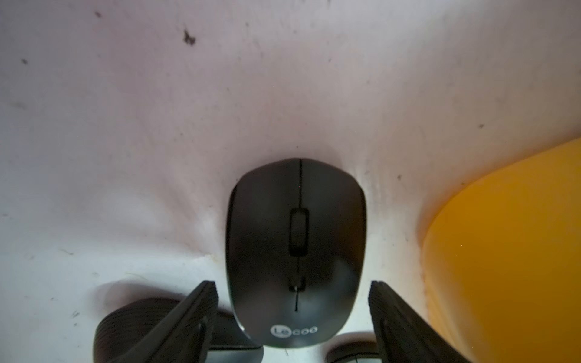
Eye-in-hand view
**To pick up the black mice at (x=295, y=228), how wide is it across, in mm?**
56 mm

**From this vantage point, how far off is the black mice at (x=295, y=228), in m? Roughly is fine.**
0.08 m

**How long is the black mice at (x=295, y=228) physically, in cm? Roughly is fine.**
8 cm

